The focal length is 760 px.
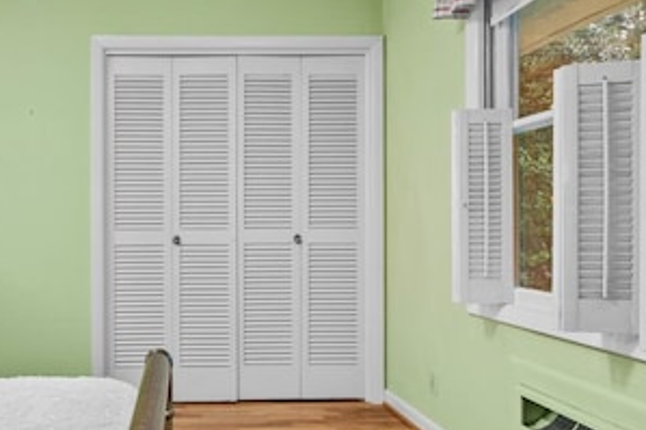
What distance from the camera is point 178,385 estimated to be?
4.51 metres

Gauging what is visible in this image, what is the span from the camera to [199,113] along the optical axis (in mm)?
4660

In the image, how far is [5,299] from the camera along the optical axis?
4310mm

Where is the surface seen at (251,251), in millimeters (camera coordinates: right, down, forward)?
(-441, 226, 4663)

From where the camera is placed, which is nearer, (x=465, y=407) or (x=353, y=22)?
(x=465, y=407)

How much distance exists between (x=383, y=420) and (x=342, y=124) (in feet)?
5.85

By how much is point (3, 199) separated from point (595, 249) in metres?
3.38

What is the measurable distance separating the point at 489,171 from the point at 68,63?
2639 millimetres

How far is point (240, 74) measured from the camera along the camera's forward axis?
471 centimetres

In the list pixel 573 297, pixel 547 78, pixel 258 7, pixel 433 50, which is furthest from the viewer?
pixel 258 7

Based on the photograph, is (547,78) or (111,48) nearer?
(547,78)

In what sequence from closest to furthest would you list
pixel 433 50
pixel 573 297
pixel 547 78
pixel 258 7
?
pixel 573 297 < pixel 547 78 < pixel 433 50 < pixel 258 7

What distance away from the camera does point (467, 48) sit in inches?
137

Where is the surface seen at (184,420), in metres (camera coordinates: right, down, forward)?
(-0.77, 1.15, 4.12)

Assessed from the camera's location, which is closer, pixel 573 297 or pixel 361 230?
pixel 573 297

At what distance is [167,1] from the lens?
4598 mm

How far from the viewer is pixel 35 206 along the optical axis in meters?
4.39

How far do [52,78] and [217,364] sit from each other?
1.98 meters

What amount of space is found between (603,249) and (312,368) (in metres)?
2.72

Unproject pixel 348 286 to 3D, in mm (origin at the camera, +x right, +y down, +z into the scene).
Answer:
(146, 443, 4744)

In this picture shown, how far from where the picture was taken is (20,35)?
443 cm

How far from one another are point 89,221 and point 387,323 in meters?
1.89

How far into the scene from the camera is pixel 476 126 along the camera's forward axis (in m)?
3.13
